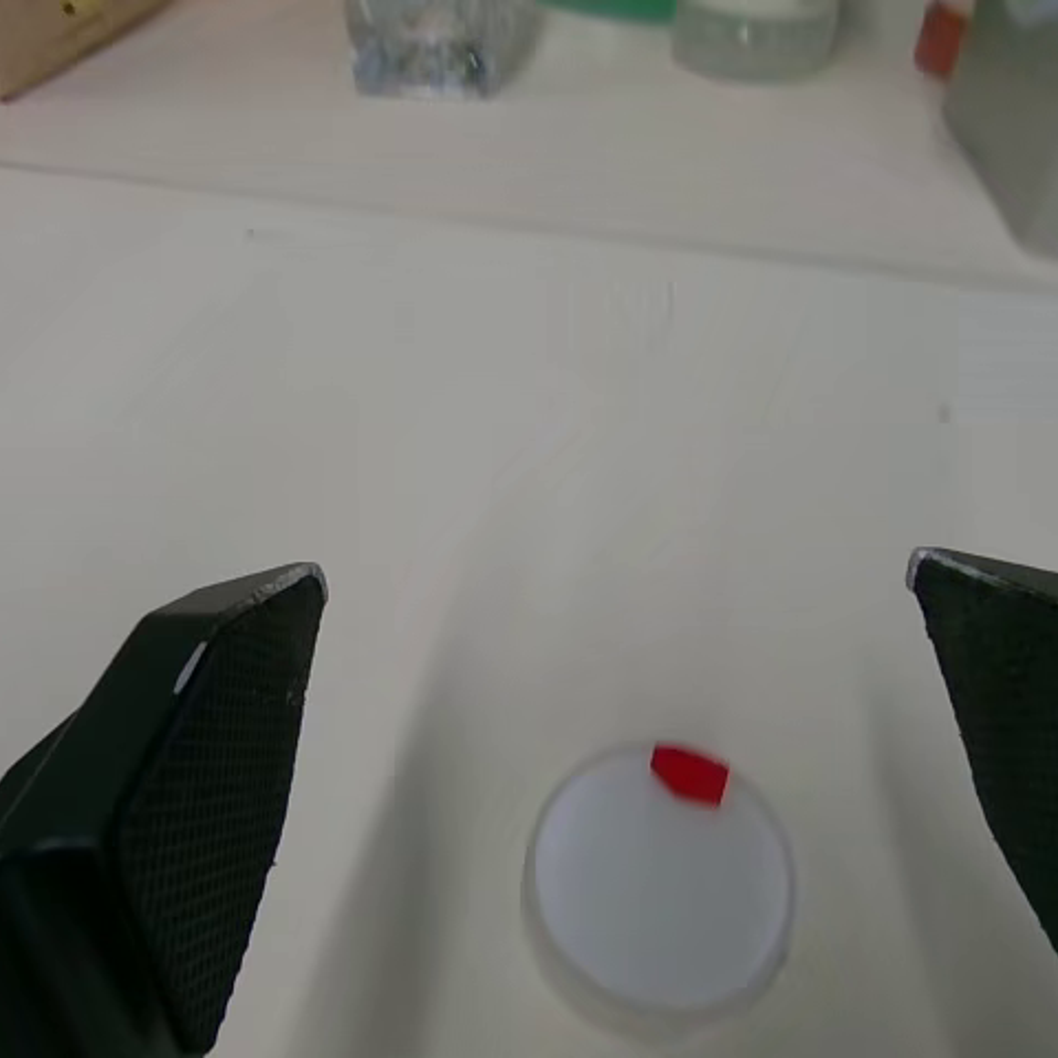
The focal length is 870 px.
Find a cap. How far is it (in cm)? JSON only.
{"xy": [660, 884], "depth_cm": 11.8}
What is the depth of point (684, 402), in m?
0.206
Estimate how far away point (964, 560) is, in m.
0.094
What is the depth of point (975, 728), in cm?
8.9
